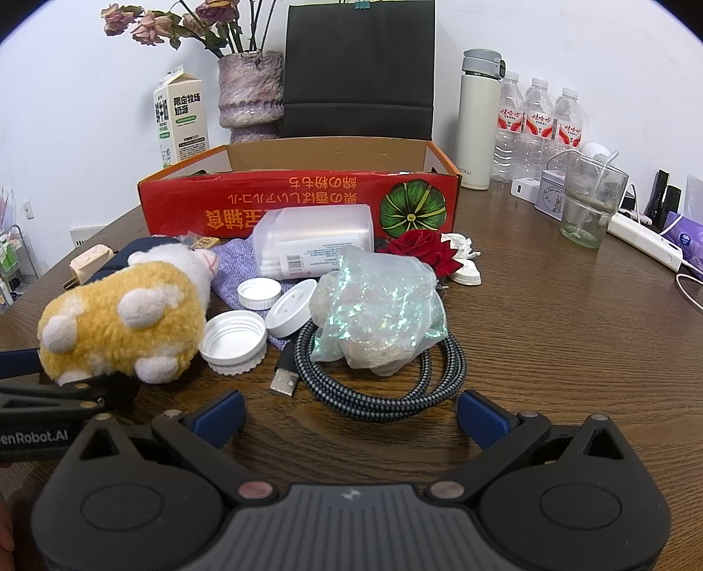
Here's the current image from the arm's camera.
What's the depth of the spot at (390, 194) in this frame? Tell me briefly. 26.6 cm from the camera.
Quick one: the spot at (197, 228) or the spot at (465, 425), which is farther out from the camera? Tell me briefly. The spot at (197, 228) is farther.
Estimate how far from the lens the spot at (130, 324) is. Tell me briefly. Maybe 12.5 cm.
